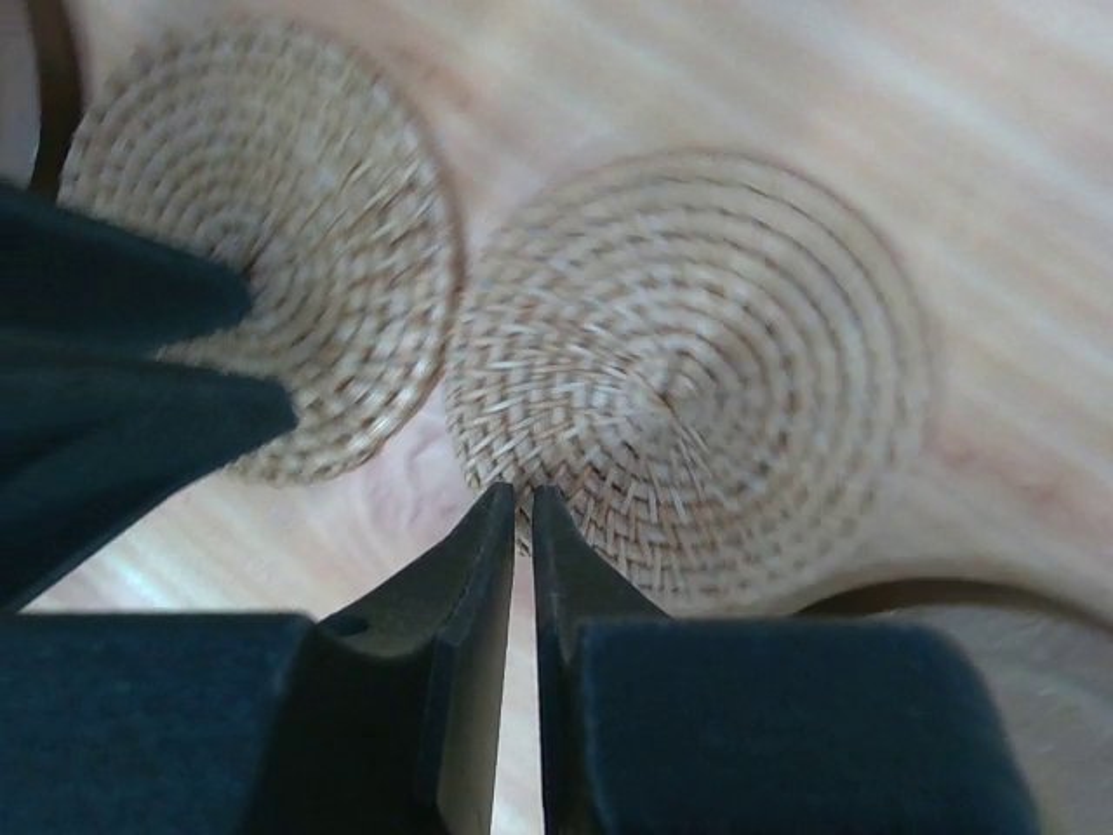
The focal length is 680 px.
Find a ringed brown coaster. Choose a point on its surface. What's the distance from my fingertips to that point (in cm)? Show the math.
Where the fingertips would meet: at (522, 502), depth ≈ 14.9 cm
Ringed brown coaster: at (249, 143), depth ≈ 15.1 cm
Ahead = object depth − fingertip depth = 15.1 − 14.9 = 0.2 cm
Right of the fingertips ≈ -6.1 cm
Down from the fingertips ≈ -8.0 cm
Total distance = √(ahead² + right² + down²) = √(0.2² + (-6.1)² + (-8.0)²) = 10.1 cm
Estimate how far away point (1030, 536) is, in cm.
13.4
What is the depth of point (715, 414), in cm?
13.8
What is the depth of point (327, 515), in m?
0.172
